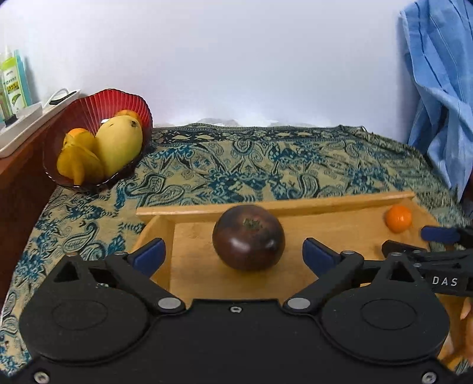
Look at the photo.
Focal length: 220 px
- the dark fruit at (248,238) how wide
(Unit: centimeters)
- about 6.5 centimeters
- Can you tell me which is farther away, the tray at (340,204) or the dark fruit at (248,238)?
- the tray
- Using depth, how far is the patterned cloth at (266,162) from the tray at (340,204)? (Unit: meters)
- about 0.141 meters
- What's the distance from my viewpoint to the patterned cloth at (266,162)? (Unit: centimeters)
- about 34.9 centimeters
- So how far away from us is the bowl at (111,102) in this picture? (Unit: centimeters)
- about 37.2 centimeters
